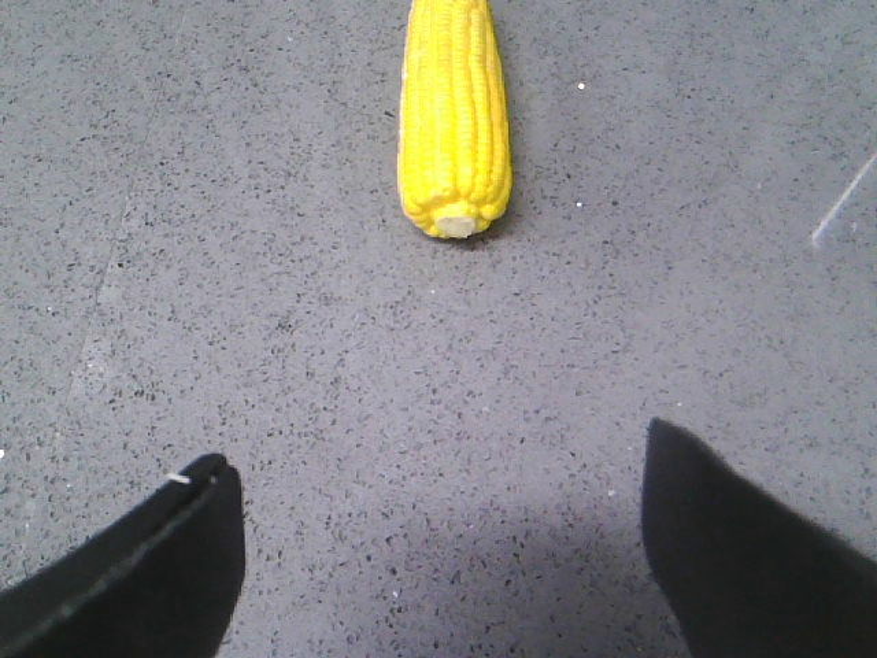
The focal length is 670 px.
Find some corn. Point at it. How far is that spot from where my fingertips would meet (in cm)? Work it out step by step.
Where the fingertips would meet: pixel (451, 498), depth ≈ 11.7 cm
Corn: pixel (455, 158), depth ≈ 29.3 cm
Ahead = object depth - fingertip depth = 29.3 - 11.7 = 17.6 cm
Right of the fingertips ≈ 0.6 cm
Down from the fingertips ≈ -9.9 cm
Straight-line distance = sqrt(ahead^2 + right^2 + down^2) = sqrt(17.6^2 + 0.6^2 + (-9.9)^2) = 20.2 cm
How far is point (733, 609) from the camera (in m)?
0.088
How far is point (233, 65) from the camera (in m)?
0.379
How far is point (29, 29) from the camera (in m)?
0.388
